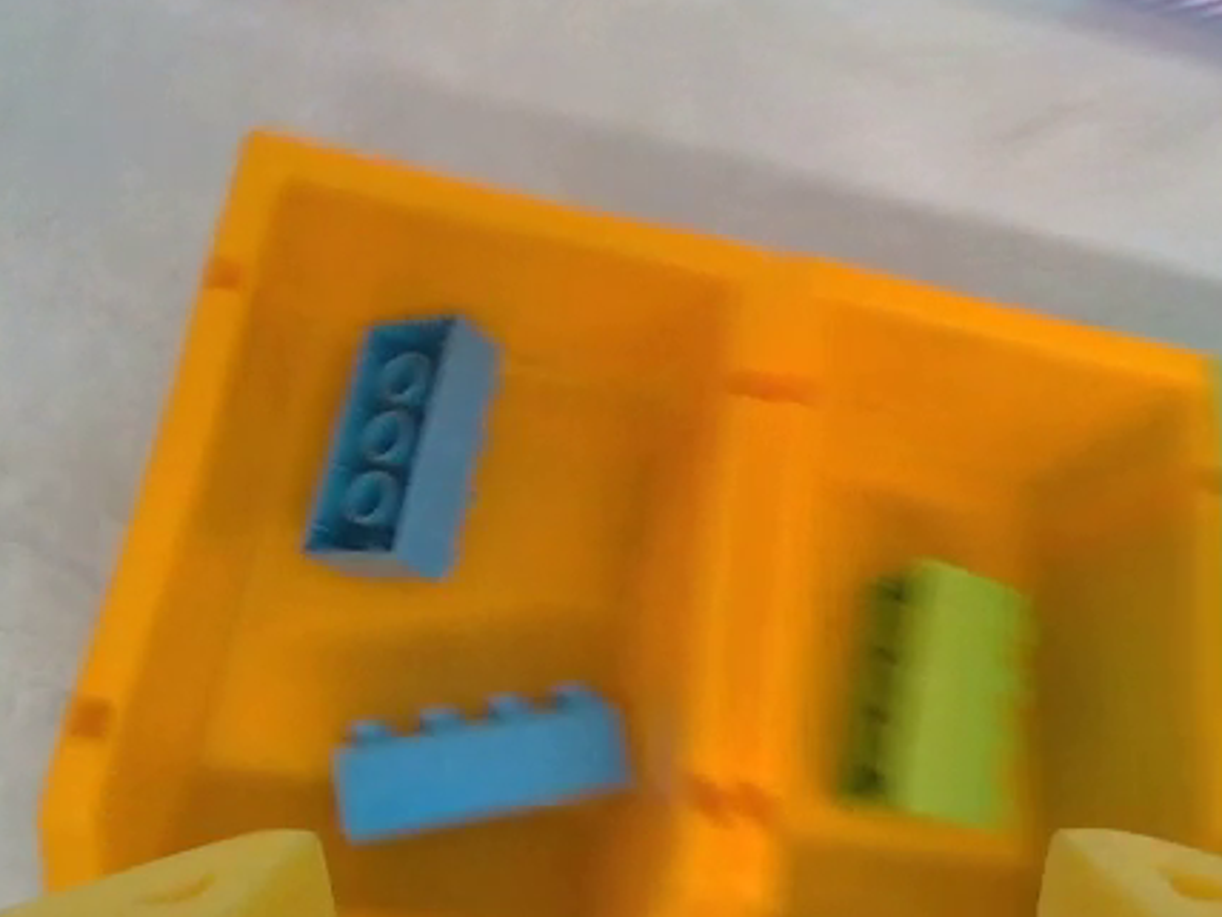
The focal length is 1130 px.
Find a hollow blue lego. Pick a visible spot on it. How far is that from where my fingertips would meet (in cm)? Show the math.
Where the fingertips would meet: at (687, 890), depth ≈ 9.3 cm
Hollow blue lego: at (392, 498), depth ≈ 26.1 cm
Forward = object depth - fingertip depth = 26.1 - 9.3 = 16.8 cm
Right of the fingertips ≈ -6.7 cm
Down from the fingertips ≈ -2.8 cm
Distance = √(forward² + right² + down²) = √(16.8² + (-6.7)² + (-2.8)²) = 18.3 cm
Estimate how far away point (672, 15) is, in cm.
37.1
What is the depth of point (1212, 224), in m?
0.404
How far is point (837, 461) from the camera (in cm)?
32.6
